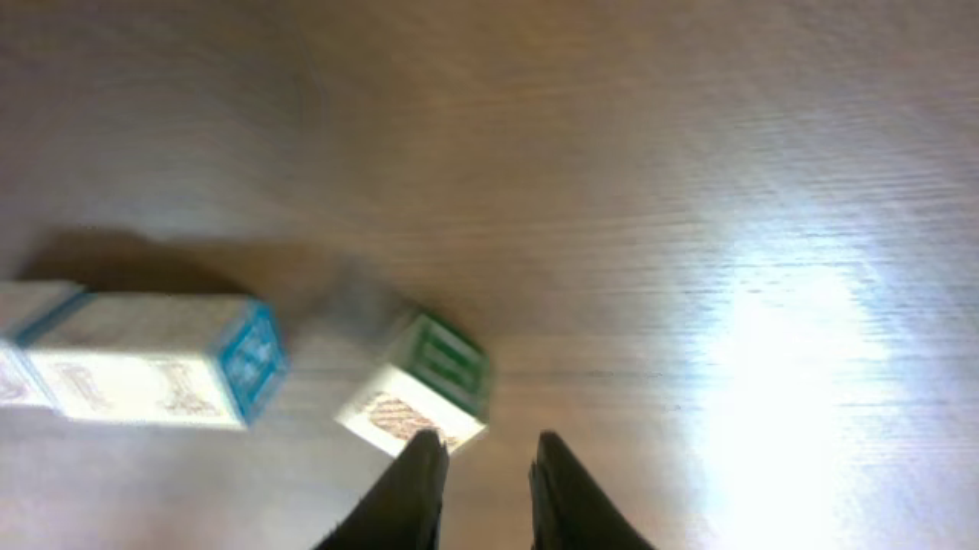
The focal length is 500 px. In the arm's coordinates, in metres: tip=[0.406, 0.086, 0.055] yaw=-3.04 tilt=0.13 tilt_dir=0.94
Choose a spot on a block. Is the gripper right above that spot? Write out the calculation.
Block: at (155, 358)
Where the gripper would land: (504, 283)
Gap right in the picture ≈ -0.096 m
Gap up in the picture ≈ -0.011 m
Picture right, in the arm's axes = (cos(yaw), sin(yaw)) = (cos(-3.04), sin(-3.04)) = (-0.995, -0.101)
Picture up, in the arm's axes = (-sin(yaw), cos(yaw)) = (0.101, -0.995)
Move = gap right × picture right + gap up × picture up = -0.096 × (-0.995, -0.101) + (-0.011) × (0.101, -0.995) = (0.094, 0.021) m
Goal = tip + move = (0.406, 0.086) + (0.094, 0.021) = (0.500, 0.107) m
Distance to move = √(0.094² + 0.021²) = 0.096 m
Lined up (within 0.02 m)? 0.096 ≥ 0.02, so no
